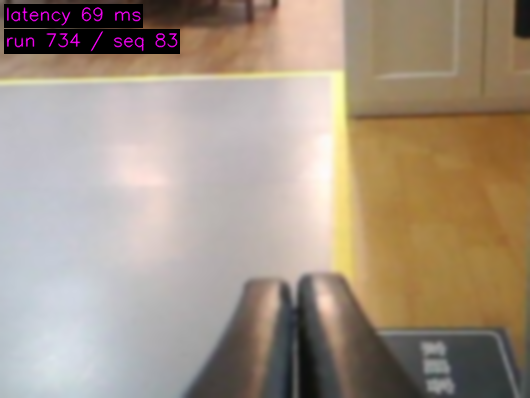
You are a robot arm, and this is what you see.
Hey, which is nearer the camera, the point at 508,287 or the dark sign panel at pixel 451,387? the dark sign panel at pixel 451,387
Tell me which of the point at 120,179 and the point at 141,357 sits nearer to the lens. Should be the point at 141,357.
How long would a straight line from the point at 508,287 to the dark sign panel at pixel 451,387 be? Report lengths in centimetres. My estimate is 41 centimetres.
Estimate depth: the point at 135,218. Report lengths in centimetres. Close to 247 centimetres.
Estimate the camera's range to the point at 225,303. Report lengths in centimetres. Somewhere near 201 centimetres.
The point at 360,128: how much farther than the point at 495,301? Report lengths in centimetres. Something like 108 centimetres.
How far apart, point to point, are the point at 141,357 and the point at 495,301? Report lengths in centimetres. About 77 centimetres.
